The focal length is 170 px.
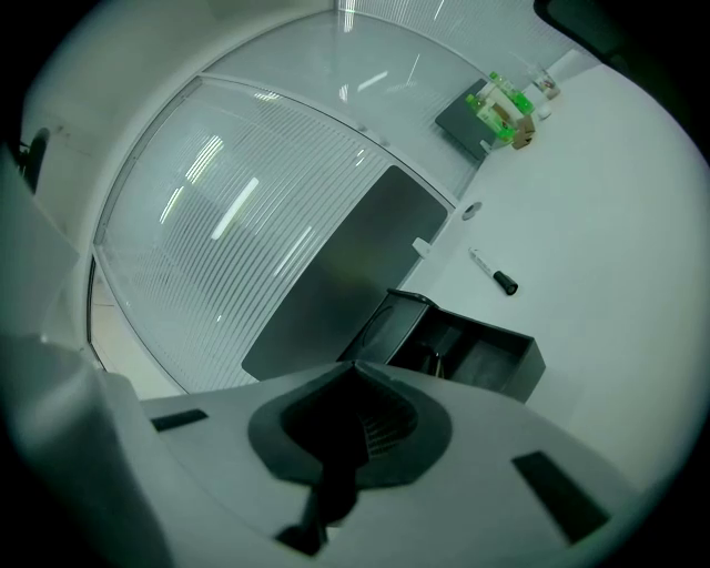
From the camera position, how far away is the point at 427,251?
460 mm

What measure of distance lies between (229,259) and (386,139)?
25.95 inches

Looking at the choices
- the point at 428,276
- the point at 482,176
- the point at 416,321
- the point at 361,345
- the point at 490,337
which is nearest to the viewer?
the point at 490,337

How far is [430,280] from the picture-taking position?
14.27 inches

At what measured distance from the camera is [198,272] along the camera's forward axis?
0.451 meters

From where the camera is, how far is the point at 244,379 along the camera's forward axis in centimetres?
47.6

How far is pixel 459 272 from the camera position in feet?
0.929

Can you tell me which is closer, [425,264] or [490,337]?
[490,337]

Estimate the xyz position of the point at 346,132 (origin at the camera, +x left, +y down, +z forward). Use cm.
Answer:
(2.3, -50.4, 46.0)

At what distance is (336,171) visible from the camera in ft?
1.546

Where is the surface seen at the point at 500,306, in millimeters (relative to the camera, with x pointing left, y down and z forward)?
(-178, 32, 162)

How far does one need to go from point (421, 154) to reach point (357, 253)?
16.93 inches

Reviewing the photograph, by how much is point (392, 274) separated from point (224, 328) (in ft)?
1.874

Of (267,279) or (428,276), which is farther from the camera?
(267,279)

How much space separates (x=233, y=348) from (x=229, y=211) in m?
0.461

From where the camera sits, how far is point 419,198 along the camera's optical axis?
0.460 metres

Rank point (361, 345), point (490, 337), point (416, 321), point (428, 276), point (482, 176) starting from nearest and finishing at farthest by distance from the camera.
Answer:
point (490, 337) → point (416, 321) → point (361, 345) → point (428, 276) → point (482, 176)

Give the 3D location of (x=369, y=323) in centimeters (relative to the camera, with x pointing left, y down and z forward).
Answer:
(-3.1, 8.2, 31.0)

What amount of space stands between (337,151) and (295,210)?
0.795ft

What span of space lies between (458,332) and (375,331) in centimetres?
13.1

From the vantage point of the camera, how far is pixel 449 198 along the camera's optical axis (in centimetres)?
48.6

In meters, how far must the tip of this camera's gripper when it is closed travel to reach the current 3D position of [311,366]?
0.426

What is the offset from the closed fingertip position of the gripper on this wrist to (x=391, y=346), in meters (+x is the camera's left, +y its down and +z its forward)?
(-0.055, 0.033, 0.098)

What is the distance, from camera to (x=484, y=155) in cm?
47.2

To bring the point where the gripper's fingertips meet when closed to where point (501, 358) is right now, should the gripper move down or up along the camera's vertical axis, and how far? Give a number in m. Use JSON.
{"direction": "down", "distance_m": 0.024}

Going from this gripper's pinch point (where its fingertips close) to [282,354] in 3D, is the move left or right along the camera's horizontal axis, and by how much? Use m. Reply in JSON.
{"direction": "left", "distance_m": 0.204}

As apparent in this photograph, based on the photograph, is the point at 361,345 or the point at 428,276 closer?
the point at 361,345
